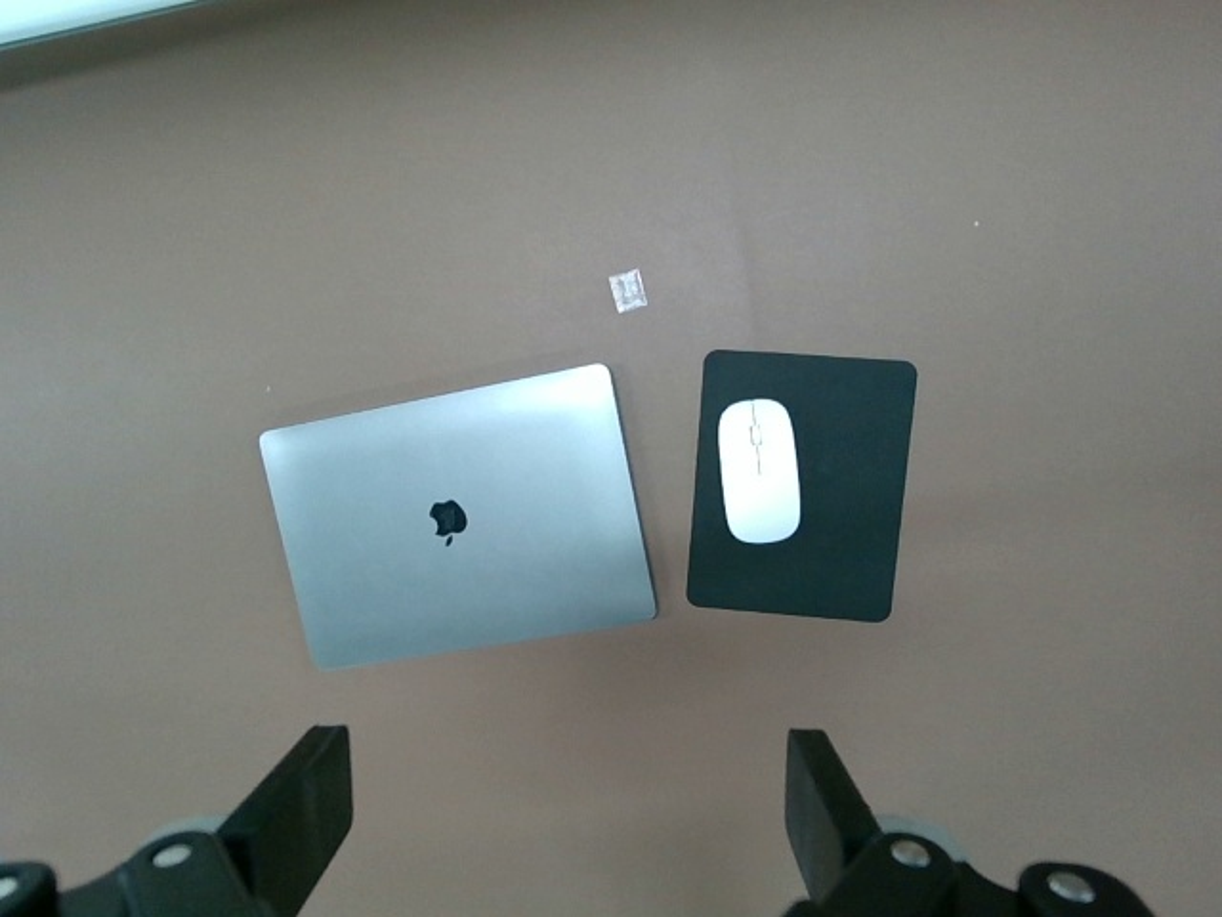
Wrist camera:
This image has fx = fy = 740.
Prompt: What is the length of the mouse at (x=758, y=470) at its widest or tallest, whichever is longer? In mm, please. No need to be exact. Reply in plain English.
Response: Around 115 mm, longest side.

Prompt: Would you mind estimating how wide the mouse at (x=758, y=470) is? In mm, please. No need to be exact. Reply in plain English.
Response: 59 mm

Prompt: How far back from the lens is the small tag at (x=625, y=291)? In mm, please. No need to be exact. Reply in plain English.
Response: About 578 mm.

Prompt: What's the distance from my viewpoint to the mouse at (x=758, y=470)? In mm, please. No need to be exact. Reply in plain English.
Response: Roughly 573 mm.

